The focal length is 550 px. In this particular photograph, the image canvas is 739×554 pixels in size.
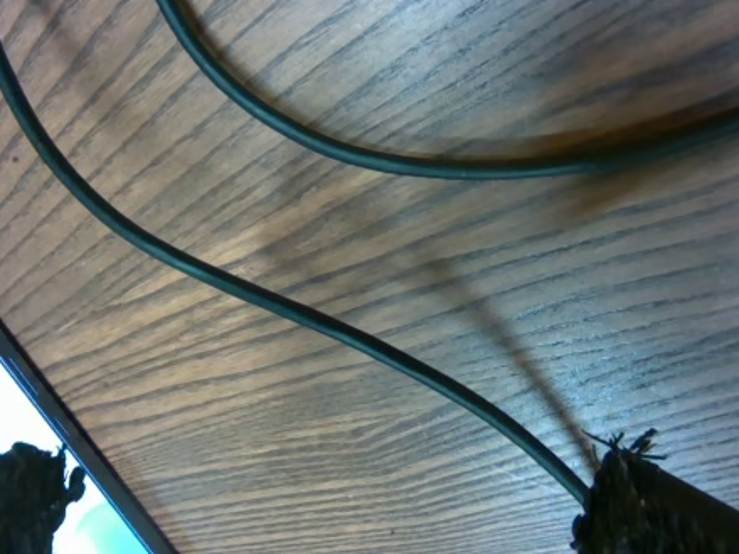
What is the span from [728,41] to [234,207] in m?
0.120

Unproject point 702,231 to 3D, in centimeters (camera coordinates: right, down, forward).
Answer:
(7.4, -1.0, 12.6)

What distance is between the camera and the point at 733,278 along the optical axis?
12.8 cm

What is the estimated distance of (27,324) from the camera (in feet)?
0.661

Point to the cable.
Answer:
[302,312]

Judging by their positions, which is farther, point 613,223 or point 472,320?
point 472,320

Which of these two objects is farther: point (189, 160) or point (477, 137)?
point (189, 160)

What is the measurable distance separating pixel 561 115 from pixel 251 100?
0.245ft

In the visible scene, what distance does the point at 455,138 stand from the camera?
131 millimetres

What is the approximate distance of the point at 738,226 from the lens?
12.4cm

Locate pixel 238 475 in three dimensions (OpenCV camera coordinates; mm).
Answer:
(-50, 75, 203)

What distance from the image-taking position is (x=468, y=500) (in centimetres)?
17.7

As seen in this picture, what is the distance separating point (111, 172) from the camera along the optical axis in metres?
0.162

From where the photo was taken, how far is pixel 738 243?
0.125m

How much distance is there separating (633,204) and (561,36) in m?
0.041

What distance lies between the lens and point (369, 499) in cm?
18.9

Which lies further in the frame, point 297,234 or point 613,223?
point 297,234

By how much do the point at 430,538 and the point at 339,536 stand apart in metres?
0.035
